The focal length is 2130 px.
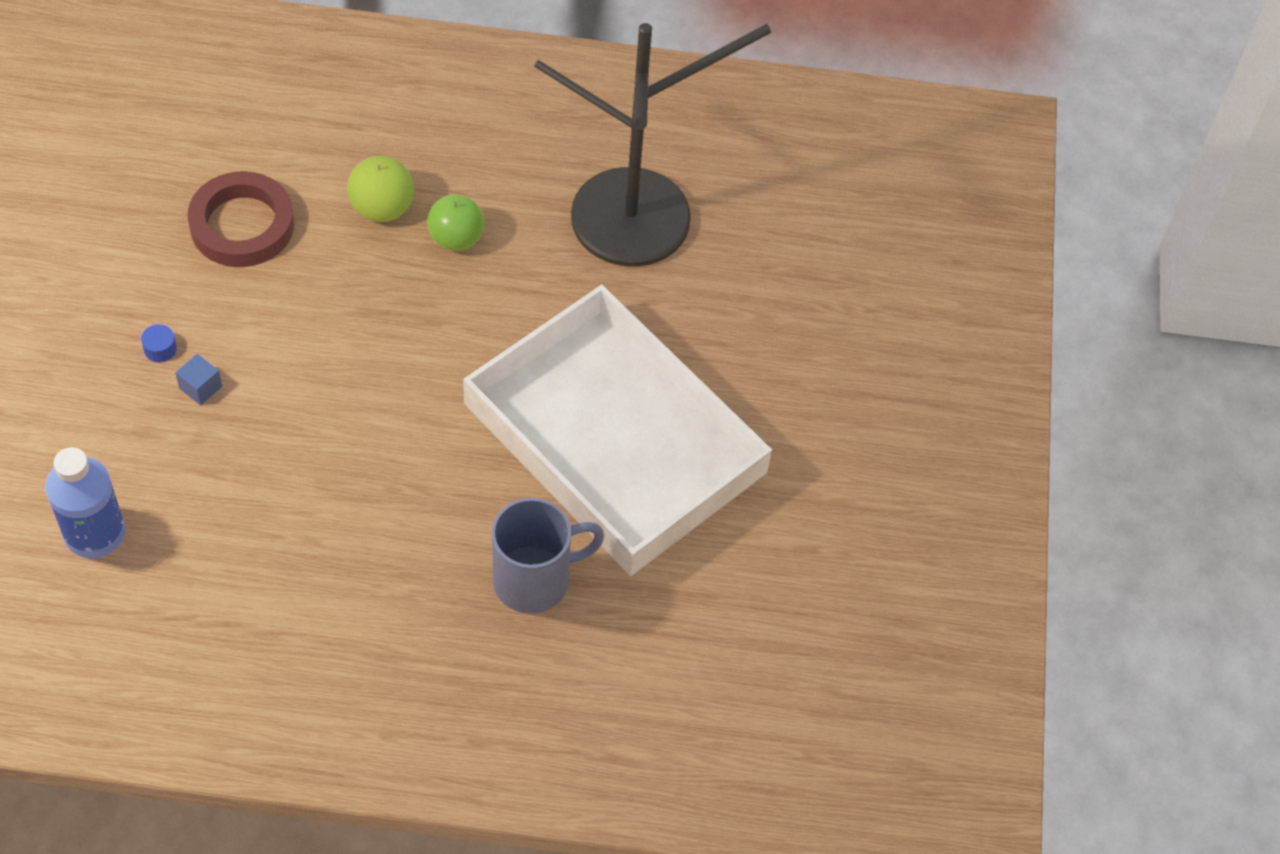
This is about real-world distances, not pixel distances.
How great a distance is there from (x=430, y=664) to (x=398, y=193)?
1.763ft

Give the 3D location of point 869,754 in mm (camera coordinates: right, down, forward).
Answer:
(220, 314, 2044)

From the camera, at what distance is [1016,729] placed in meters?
2.066

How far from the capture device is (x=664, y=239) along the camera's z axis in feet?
7.659

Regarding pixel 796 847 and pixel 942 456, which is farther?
pixel 942 456

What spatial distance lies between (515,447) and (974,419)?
0.486 meters

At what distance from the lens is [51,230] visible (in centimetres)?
231.6

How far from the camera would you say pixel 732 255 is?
2.345 m

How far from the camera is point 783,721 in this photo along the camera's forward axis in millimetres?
2058

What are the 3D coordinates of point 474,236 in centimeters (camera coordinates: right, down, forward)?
(-17.8, -20.5, 229.9)

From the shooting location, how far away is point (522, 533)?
83.17 inches

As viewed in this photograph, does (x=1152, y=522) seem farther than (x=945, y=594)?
Yes

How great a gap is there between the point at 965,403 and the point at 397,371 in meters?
0.601

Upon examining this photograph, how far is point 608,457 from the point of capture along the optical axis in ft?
7.213

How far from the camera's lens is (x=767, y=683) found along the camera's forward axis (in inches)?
81.80

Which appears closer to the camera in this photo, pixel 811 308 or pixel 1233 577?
pixel 811 308

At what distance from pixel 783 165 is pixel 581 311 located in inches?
12.78

